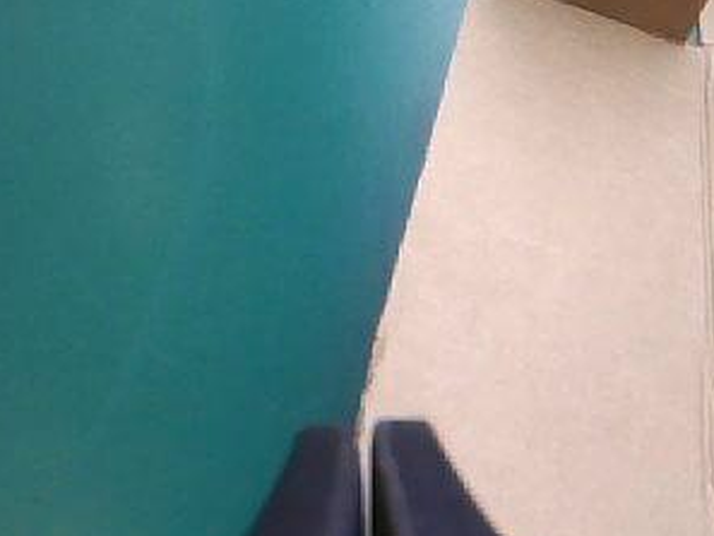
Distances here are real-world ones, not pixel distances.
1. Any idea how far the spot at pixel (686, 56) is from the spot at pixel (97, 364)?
9.8 inches.
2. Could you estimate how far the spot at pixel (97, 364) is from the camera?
14.4 inches.
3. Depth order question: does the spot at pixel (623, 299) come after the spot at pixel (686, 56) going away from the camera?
Nope.
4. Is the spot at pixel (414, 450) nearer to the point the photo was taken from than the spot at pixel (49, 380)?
Yep.
